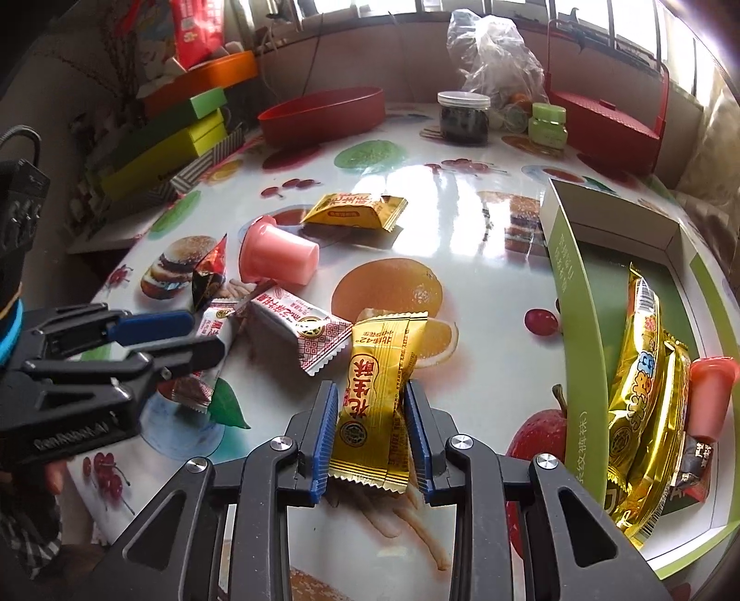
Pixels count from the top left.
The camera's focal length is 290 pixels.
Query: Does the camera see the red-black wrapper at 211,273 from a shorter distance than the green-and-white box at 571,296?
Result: No.
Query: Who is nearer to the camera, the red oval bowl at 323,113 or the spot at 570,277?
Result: spot at 570,277
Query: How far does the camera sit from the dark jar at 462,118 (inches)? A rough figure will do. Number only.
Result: 11
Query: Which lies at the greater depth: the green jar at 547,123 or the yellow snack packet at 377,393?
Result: green jar
